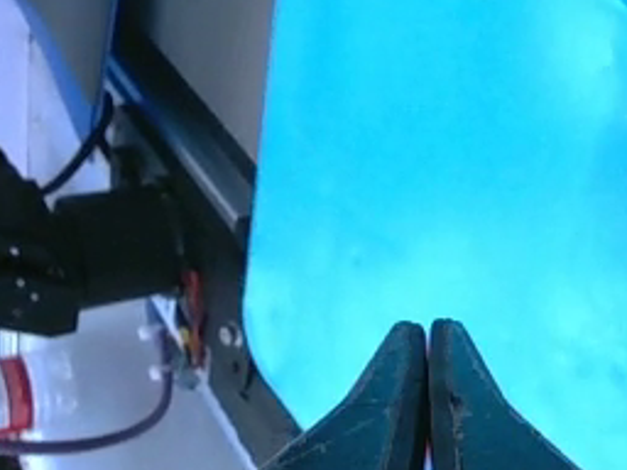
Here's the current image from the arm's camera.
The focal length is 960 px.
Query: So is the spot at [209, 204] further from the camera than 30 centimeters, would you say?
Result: Yes
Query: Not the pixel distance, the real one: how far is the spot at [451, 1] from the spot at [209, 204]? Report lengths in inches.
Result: 12.5 inches
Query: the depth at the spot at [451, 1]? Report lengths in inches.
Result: 8.3 inches
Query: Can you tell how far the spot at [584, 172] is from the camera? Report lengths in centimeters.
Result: 18.5 centimeters
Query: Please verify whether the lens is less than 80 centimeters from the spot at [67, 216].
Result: Yes
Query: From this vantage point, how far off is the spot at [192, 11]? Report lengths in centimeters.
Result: 51.1 centimeters
